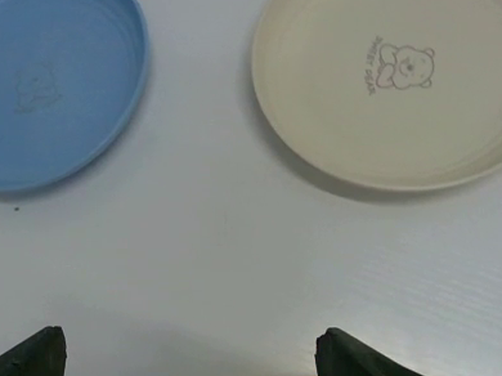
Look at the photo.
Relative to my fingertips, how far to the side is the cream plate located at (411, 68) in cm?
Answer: Right by 14.9 cm
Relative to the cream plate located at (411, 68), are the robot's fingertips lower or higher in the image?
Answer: Lower
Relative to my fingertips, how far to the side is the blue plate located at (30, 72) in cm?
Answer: Left by 13.0 cm
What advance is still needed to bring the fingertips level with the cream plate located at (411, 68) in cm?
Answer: 24.0 cm
